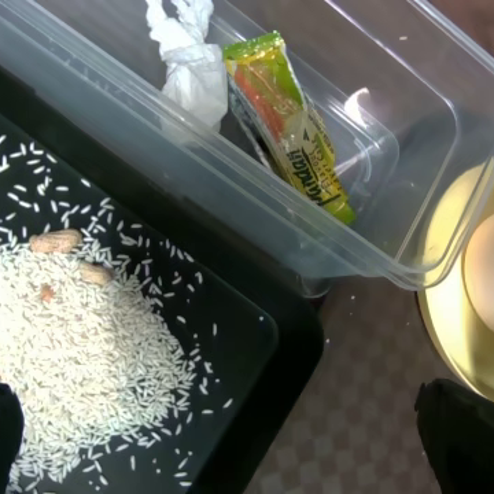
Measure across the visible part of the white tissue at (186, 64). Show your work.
Real size ≈ 3.3 cm
Opposite edges: (167, 68), (221, 57)
Apparent size = √((221 − 167)² + (68 − 57)²) = 55 px
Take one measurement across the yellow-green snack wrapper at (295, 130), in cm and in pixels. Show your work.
Real size ≈ 3.9 cm
Opposite edges: (266, 145), (320, 119)
Apparent size = √((320 − 266)² + (145 − 119)²) = 60 px
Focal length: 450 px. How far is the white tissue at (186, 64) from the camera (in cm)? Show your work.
Distance from the camera = focal length × real size ÷ apparent size = 450 × 3.3 ÷ 55 = 27.0 cm
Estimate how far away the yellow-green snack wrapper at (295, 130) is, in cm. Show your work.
Distance from the camera = focal length × real size ÷ apparent size = 450 × 3.9 ÷ 60 = 29.2 cm
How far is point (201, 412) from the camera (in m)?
0.258
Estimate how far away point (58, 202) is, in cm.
25.5
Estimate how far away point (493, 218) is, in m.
0.311
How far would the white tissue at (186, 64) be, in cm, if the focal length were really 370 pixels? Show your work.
Distance from the camera = focal length × real size ÷ apparent size = 370 × 3.3 ÷ 55 = 22.2 cm
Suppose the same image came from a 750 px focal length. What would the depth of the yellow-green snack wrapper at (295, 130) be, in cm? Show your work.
Distance from the camera = focal length × real size ÷ apparent size = 750 × 3.9 ÷ 60 = 48.8 cm
